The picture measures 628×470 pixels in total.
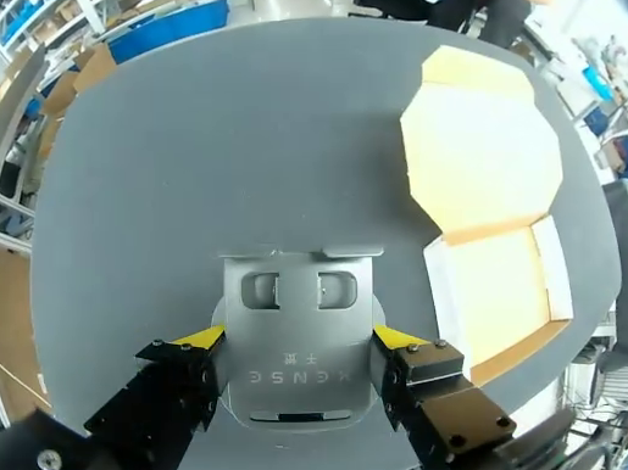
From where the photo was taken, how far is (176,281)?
22.7cm

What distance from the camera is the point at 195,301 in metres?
0.224

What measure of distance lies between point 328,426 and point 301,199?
20.5 centimetres

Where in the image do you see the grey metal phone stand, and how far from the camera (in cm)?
(294, 380), 9.6 cm

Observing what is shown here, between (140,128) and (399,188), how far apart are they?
0.348 m

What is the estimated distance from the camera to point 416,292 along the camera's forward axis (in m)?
0.236

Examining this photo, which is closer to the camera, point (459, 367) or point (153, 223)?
point (459, 367)

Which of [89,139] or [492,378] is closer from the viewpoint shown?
[492,378]

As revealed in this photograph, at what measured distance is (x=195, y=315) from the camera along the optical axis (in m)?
0.220

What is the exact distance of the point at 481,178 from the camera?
0.667 feet

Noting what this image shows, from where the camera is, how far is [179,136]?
0.273m

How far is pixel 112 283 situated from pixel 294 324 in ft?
0.822

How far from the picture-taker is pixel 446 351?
0.071 metres

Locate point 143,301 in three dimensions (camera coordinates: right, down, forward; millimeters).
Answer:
(-178, 70, 219)

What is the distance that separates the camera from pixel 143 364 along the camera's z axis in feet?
0.202

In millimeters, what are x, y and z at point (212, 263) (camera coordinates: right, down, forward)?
(-98, 28, 235)

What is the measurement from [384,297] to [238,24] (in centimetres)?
221.1

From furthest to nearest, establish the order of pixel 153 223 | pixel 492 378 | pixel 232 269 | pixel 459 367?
pixel 153 223, pixel 492 378, pixel 232 269, pixel 459 367
